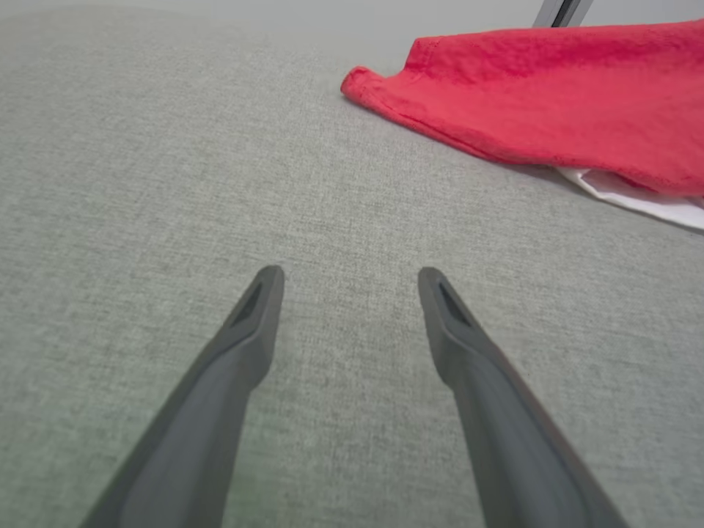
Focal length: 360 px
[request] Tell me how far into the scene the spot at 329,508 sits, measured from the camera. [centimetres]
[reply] roughly 9.0 centimetres
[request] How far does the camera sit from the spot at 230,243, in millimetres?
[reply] roughly 135 millimetres
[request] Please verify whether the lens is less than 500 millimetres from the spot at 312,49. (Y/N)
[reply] Y
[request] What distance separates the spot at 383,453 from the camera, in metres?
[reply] roughly 0.099 metres
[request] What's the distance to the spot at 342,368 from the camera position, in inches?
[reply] roughly 4.4 inches
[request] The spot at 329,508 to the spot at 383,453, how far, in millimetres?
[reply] roughly 19 millimetres
